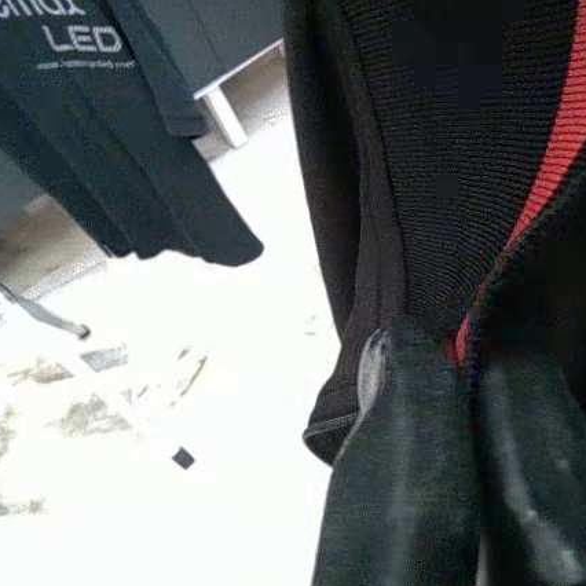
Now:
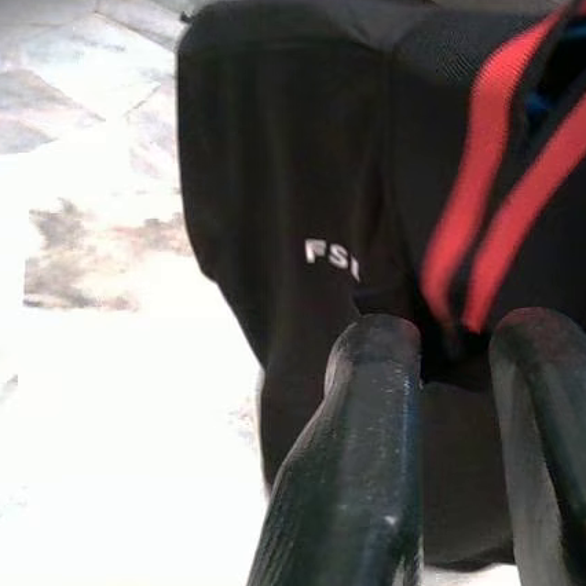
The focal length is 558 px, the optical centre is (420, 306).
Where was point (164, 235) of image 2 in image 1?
hidden
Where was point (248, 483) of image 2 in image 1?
hidden
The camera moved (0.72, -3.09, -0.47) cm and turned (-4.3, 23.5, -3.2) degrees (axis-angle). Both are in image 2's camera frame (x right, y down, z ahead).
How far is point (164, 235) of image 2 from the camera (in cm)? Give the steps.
Same point in image 1: hidden, so can't triangulate
Depth: about 98.3 cm
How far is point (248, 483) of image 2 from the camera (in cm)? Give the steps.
Same point in image 1: hidden, so can't triangulate
Depth: about 77.9 cm
